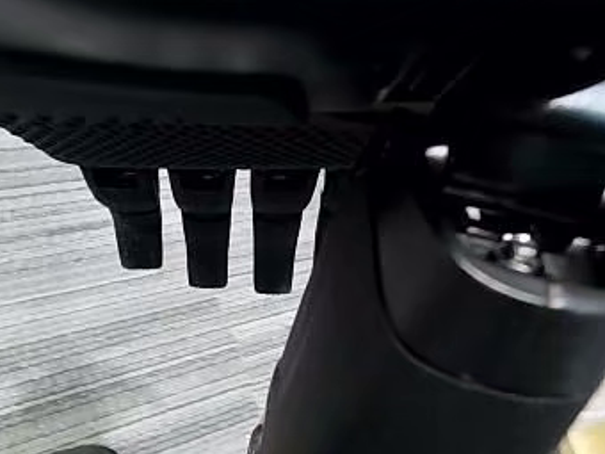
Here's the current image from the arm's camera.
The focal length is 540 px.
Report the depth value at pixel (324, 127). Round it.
7cm.
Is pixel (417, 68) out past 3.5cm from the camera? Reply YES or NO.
YES.
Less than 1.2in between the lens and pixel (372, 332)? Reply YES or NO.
NO.
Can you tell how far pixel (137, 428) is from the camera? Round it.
53cm.
